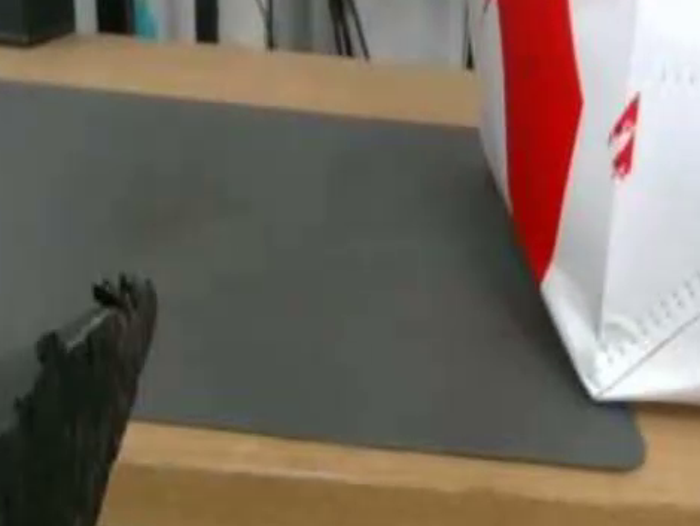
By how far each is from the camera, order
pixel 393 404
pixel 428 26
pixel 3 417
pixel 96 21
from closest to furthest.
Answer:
1. pixel 3 417
2. pixel 393 404
3. pixel 96 21
4. pixel 428 26

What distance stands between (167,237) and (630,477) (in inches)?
10.42

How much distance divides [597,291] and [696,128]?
5.6 centimetres

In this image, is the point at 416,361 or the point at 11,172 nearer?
the point at 416,361

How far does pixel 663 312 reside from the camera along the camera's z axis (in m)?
0.27

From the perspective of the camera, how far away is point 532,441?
0.878 ft

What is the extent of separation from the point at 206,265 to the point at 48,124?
0.811ft

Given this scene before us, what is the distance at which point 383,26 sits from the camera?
300.5cm

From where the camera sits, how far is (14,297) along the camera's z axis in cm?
35.0

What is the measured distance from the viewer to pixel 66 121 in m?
0.57

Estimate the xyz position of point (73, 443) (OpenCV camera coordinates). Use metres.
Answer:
(-0.040, 0.020, 0.108)

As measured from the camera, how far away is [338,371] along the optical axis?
1.004ft

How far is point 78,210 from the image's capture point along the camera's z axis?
0.43 m

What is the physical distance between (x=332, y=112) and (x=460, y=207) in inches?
8.34

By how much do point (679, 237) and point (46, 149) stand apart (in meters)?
0.42

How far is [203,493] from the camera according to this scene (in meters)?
0.26

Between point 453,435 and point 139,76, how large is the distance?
20.45 inches

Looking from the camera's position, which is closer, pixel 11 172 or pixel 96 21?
pixel 11 172

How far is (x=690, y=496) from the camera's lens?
0.807 ft

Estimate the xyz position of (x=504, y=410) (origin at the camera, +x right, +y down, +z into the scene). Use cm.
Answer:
(6.2, 4.4, 28.4)

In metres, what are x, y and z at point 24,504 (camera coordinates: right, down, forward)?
(-0.041, 0.023, 0.095)

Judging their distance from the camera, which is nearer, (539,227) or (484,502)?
(484,502)

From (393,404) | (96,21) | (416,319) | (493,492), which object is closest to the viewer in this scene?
(493,492)
